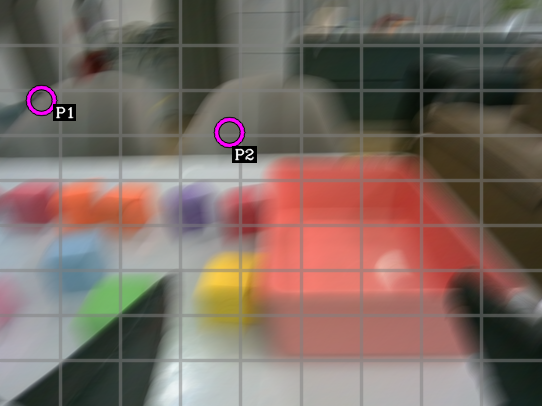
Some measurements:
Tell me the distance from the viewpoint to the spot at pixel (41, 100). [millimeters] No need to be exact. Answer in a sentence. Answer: I'd estimate 1033 mm.
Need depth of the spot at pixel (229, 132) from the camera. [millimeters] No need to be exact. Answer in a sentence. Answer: The camera is 1052 mm from the spot at pixel (229, 132).
